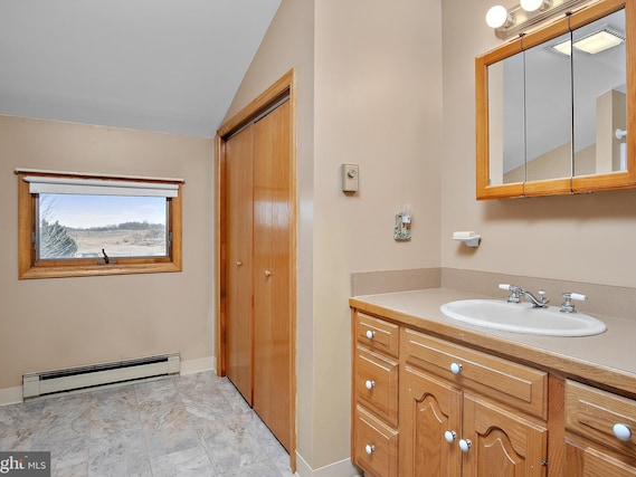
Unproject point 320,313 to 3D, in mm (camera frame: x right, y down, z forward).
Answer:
(12, 342, 1716)

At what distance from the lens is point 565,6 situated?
1441 millimetres

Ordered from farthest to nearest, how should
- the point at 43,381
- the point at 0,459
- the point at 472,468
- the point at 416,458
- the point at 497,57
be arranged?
the point at 43,381, the point at 0,459, the point at 497,57, the point at 416,458, the point at 472,468

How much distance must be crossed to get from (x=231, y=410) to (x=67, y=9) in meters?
2.49

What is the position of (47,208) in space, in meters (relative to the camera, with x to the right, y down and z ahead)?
(-1.93, -0.22, 2.76)

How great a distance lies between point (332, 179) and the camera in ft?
5.65

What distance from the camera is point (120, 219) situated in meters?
2.98

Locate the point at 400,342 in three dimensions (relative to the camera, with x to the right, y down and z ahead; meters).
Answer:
(0.33, 0.41, 1.47)

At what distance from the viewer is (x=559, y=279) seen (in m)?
1.48

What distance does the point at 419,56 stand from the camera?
1961 millimetres

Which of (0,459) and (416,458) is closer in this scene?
(416,458)

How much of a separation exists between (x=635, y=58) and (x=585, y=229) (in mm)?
596

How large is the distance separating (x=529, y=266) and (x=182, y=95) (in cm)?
245

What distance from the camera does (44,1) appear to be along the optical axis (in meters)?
1.95

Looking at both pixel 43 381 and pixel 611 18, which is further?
pixel 43 381

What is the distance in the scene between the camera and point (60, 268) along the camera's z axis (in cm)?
278

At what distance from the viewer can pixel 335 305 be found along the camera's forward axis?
175 cm

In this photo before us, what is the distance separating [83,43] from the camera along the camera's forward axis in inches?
86.6

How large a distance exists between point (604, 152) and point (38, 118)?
3.27 meters

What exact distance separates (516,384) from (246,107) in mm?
2142

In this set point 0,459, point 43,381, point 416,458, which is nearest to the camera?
point 416,458

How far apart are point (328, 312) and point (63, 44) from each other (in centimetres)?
212

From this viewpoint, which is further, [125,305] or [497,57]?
[125,305]
